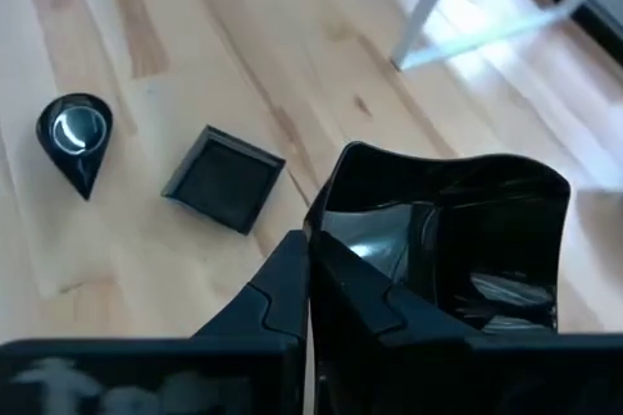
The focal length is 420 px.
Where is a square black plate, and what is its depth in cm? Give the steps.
Pixel: (226, 173)
Edge pixels: (184, 159), (266, 198)
Span in the image = √((266 − 184)² + (198 − 159)²) = 91 px
True span ≈ 6.3 cm
Depth = focal length × true span / span in the image = 420 × 6.3 / 91 = 29.1 cm
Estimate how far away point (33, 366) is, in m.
0.033
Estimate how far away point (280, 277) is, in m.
0.077
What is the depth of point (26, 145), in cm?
28.6
